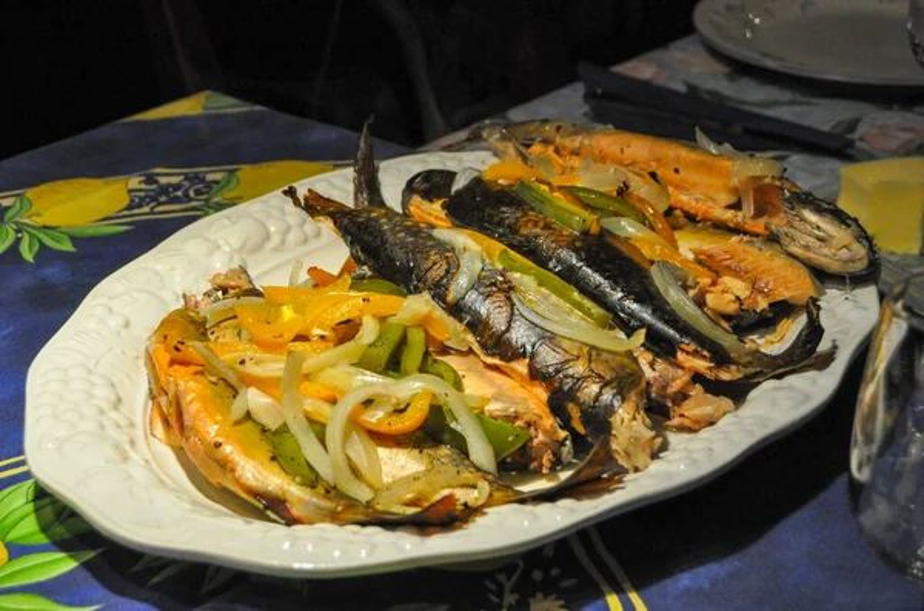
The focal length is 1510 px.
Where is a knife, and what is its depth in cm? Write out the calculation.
Pixel: (704, 111)
Endpoints: (581, 77), (849, 148)
Apparent size = sqrt((849 - 581)^2 + (148 - 77)^2) = 277 px
Actual size: about 17.9 cm
Distance from the camera = focal length * actual size / apparent size = 1510 * 17.9 / 277 = 97.6 cm
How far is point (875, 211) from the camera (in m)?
0.838
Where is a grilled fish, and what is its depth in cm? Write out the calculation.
Pixel: (613, 282)
Endpoints: (413, 177), (813, 365)
Apparent size = sqrt((813 - 413)^2 + (365 - 177)^2) = 442 px
Actual size: about 21.3 cm
Distance from the camera = focal length * actual size / apparent size = 1510 * 21.3 / 442 = 72.8 cm
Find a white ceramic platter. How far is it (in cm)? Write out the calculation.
Pixel: (204, 516)
Endpoints: (31, 405), (850, 405)
Apparent size = 850 - 31 = 819 px
Actual size: about 34.9 cm
Distance from the camera = focal length * actual size / apparent size = 1510 * 34.9 / 819 = 64.3 cm
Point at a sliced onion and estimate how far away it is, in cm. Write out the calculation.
Pixel: (367, 377)
Endpoints: (311, 374), (487, 400)
Apparent size = sqrt((487 - 311)^2 + (400 - 374)^2) = 178 px
Actual size: about 7.7 cm
Distance from the camera = focal length * actual size / apparent size = 1510 * 7.7 / 178 = 65.3 cm
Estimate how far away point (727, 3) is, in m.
1.179
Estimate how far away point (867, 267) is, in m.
0.741
